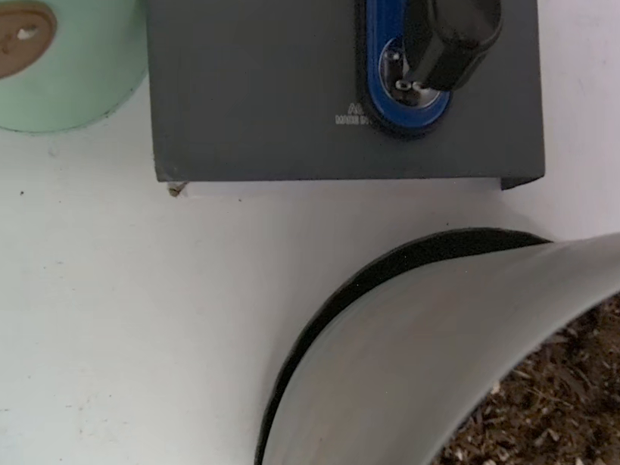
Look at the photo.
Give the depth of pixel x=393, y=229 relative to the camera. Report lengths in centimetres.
25.8 cm.
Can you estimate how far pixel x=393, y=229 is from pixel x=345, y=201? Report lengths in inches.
1.1 in.
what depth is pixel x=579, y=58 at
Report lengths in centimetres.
28.0 cm.
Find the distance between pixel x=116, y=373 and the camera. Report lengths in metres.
0.237 m.
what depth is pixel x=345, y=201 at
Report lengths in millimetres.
257 mm.
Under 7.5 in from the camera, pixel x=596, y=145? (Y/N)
N.
